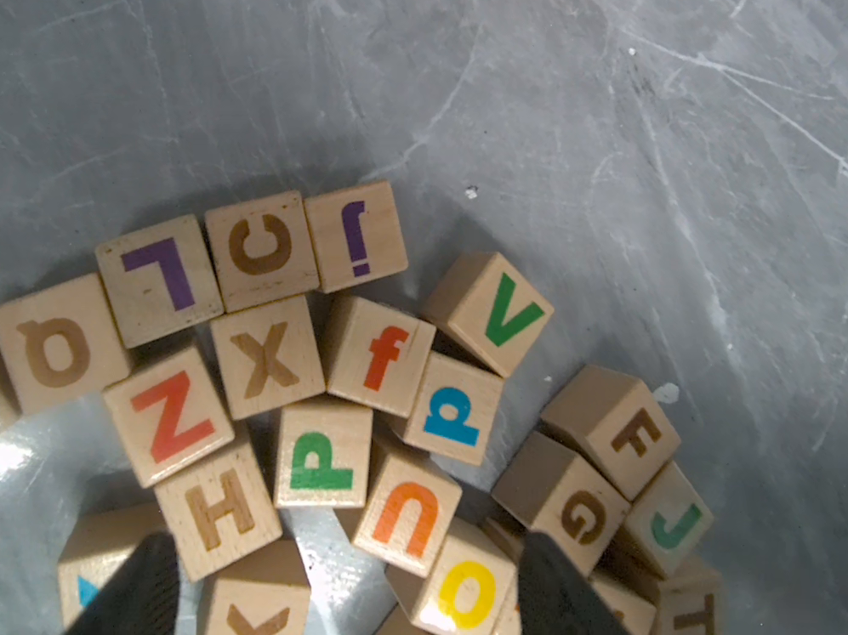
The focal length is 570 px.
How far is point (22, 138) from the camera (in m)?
0.18
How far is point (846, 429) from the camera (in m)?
0.27
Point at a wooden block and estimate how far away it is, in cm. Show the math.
Location: (154, 262)
Opposite edges: (108, 298), (212, 264)
Span in the image = √((212 - 108)² + (298 - 264)²) = 109 px
Physical span ≈ 3.0 cm
Depth = focal length · physical span / span in the image = 570 · 3.0 / 109 = 15.7 cm
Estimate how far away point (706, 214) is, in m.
0.25
